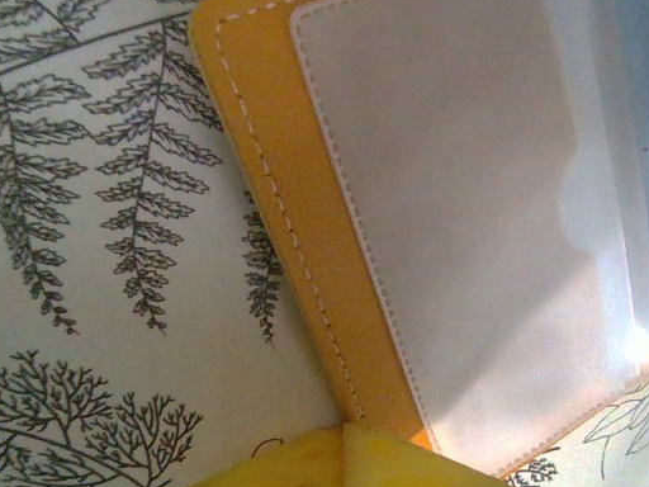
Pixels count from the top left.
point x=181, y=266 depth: 7.8 cm
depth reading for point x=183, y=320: 7.9 cm
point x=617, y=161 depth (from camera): 10.5 cm
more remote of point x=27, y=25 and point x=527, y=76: point x=527, y=76
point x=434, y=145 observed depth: 8.6 cm
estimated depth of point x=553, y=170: 9.8 cm
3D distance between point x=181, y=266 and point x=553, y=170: 7.3 cm
